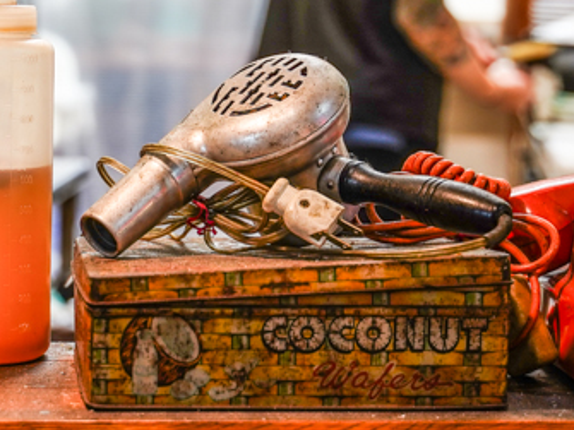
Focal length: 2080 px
The z-distance from the camera to the tin lid at (276, 276) is 111 centimetres.
The distance from the tin lid at (276, 276) to the vintage hair dryer at (276, 146) is 8 centimetres.
Seen from the camera, the vintage hair dryer lies at a depth of 114 centimetres.
Measured in 3D, the distance from the point at (470, 298) to the point at (203, 232) is 16 centimetres.
The distance between the lens and the point at (227, 304) is 111 centimetres.
